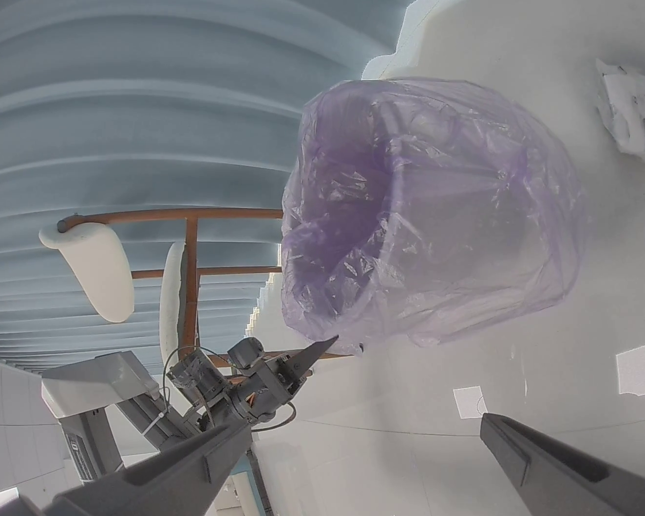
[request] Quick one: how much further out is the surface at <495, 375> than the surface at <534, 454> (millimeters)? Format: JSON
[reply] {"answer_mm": 227}
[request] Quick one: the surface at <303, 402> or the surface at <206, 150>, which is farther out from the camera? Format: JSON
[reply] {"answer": "surface at <303, 402>"}
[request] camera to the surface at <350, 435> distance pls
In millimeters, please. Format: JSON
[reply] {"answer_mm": 614}
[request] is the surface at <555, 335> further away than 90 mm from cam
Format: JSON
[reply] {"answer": true}
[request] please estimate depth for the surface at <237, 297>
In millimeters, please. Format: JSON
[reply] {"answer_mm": 1492}
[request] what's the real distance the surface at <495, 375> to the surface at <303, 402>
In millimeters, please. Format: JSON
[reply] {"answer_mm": 909}
